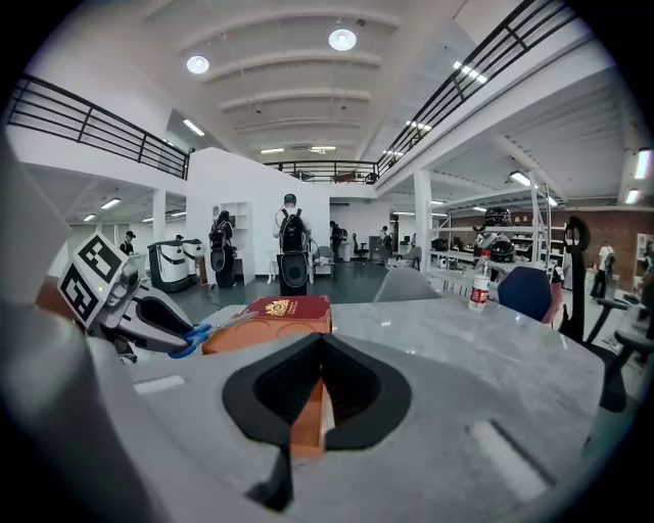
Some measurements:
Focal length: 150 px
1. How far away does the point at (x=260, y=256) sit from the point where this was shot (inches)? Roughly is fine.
Roughly 139 in
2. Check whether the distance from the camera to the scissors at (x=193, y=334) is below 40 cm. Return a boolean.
True
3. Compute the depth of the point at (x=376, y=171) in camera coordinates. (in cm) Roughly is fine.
Roughly 490 cm
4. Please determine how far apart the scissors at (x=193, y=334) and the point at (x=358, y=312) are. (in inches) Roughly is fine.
Roughly 19 in
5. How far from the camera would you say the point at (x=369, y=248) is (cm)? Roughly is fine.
Roughly 569 cm
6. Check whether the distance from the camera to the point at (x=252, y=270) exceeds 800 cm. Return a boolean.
False
